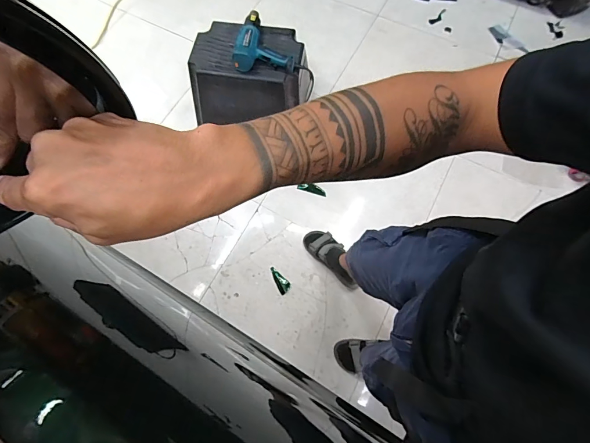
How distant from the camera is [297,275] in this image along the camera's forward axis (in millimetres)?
1339

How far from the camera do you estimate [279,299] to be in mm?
1308

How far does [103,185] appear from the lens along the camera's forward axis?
0.529 ft

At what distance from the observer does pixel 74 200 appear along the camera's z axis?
15.7 centimetres

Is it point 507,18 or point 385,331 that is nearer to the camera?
point 385,331

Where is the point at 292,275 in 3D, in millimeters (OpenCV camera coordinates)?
(-14, 196, 1339)

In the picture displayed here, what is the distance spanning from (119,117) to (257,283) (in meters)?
1.170

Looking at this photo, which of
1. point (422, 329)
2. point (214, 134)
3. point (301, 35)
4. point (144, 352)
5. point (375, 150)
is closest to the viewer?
point (214, 134)

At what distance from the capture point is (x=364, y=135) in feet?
0.777

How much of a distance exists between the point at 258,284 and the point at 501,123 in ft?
3.762

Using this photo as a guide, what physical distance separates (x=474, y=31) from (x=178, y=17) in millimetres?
1507

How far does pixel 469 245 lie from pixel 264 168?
39.0cm

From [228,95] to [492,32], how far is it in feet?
4.583

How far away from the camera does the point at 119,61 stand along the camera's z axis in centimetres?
164.8

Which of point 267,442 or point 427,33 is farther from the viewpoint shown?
point 427,33

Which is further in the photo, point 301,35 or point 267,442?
point 301,35

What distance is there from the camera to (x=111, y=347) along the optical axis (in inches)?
15.61

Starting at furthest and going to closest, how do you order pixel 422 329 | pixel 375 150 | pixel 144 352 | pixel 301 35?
pixel 301 35 > pixel 422 329 > pixel 144 352 > pixel 375 150

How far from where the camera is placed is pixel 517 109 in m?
0.242

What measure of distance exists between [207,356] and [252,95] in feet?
3.169

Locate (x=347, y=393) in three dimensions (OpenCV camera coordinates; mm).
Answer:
(162, 549, 1217)

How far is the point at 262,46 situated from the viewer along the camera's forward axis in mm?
1131

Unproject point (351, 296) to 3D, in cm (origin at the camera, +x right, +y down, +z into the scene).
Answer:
(19.5, 26.3, 131.1)
